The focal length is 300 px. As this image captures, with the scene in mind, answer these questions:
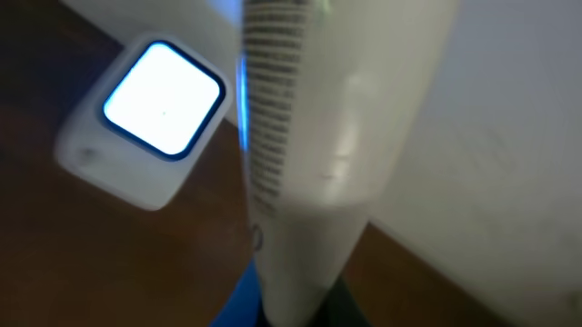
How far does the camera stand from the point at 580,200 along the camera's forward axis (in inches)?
11.96

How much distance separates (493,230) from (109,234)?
0.449 m

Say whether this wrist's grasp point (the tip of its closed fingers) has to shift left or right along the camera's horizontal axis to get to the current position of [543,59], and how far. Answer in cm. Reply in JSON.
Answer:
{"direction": "right", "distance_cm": 18.8}

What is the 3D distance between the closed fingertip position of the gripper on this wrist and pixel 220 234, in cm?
23.3

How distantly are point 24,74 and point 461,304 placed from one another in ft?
2.173

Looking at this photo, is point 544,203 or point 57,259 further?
point 544,203

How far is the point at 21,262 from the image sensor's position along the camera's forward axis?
22.1cm

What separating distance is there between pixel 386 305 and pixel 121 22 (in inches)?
18.50

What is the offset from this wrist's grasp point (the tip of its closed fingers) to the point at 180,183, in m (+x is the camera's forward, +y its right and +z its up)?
(0.155, -0.091, 0.017)

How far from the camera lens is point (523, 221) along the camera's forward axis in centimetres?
35.7

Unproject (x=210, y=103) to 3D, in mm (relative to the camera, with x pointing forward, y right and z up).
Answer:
(267, -70, 54)

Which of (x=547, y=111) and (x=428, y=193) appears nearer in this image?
(x=547, y=111)

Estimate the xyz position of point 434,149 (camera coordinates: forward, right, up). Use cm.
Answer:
(31.1, 15.4, 1.4)

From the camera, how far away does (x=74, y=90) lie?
0.285 metres

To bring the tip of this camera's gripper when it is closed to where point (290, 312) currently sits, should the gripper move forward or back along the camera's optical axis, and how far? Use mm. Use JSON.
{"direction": "back", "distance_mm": 34}

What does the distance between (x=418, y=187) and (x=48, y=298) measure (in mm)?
379

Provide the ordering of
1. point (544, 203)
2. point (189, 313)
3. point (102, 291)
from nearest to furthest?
point (102, 291), point (189, 313), point (544, 203)

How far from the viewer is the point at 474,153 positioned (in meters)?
0.300

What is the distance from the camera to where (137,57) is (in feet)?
0.804

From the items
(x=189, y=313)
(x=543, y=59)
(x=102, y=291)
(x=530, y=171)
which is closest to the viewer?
(x=543, y=59)

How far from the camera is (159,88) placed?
9.80 inches

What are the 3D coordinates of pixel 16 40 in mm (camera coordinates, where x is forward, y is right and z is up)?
(274, -254, 115)

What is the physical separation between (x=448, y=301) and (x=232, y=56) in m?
0.496

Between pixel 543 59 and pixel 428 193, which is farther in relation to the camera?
pixel 428 193

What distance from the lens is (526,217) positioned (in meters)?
0.349

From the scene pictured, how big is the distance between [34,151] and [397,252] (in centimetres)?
46.2

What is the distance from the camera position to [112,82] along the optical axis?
23.4 centimetres
